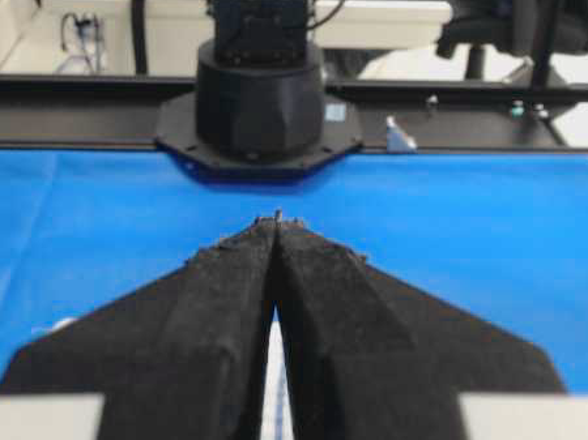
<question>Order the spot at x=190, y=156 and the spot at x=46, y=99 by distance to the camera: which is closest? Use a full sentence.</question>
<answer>Of the spot at x=190, y=156 and the spot at x=46, y=99, the one in front from the camera's view is the spot at x=190, y=156.</answer>
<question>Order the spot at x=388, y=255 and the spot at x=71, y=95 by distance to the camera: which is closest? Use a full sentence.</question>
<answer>Of the spot at x=388, y=255 and the spot at x=71, y=95, the one in front from the camera's view is the spot at x=388, y=255.</answer>
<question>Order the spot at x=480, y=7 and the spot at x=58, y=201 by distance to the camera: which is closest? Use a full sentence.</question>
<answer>Of the spot at x=480, y=7 and the spot at x=58, y=201, the one in front from the camera's view is the spot at x=58, y=201.</answer>
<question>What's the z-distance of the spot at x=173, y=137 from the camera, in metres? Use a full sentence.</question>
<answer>From the viewpoint of this photo, the spot at x=173, y=137 is 0.808m away.</answer>
